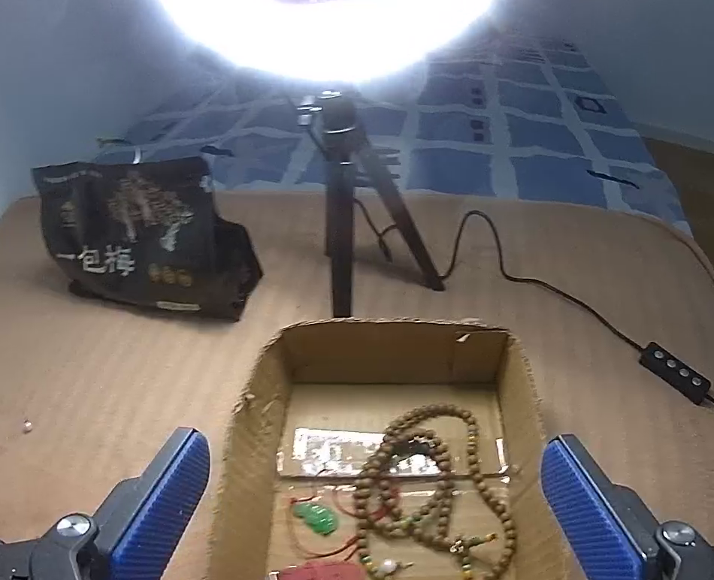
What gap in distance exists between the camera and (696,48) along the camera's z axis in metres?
1.11

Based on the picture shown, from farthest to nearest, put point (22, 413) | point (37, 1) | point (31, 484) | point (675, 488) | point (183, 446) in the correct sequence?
point (37, 1) → point (22, 413) → point (31, 484) → point (675, 488) → point (183, 446)

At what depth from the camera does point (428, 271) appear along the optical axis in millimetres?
417

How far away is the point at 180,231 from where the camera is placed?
370 mm

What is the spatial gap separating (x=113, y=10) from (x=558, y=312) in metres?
0.96

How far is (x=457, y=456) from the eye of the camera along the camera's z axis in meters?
0.29

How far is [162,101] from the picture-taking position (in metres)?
0.96

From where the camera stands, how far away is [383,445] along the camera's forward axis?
0.29m

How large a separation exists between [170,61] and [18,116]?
1.548 feet

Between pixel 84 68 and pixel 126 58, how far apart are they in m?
0.13

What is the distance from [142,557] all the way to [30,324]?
48.5 cm

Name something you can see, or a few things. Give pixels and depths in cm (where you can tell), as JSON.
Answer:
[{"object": "brown wooden bead necklace", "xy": [442, 511]}, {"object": "small white bead", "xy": [26, 426], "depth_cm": 33.1}, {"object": "ring-light tripod", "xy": [344, 202]}, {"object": "black snack bag", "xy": [140, 240], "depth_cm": 39.1}, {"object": "controller", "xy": [676, 373], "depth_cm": 31.2}]

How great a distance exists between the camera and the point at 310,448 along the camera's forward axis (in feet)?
1.01

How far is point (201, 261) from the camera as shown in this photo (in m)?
0.37

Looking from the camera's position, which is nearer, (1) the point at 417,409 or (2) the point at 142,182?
(1) the point at 417,409

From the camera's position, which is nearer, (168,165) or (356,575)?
(356,575)

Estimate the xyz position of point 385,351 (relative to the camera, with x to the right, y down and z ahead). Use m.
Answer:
(0.020, 0.044, 0.324)

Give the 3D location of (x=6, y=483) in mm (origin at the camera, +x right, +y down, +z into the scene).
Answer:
(-308, 164, 291)
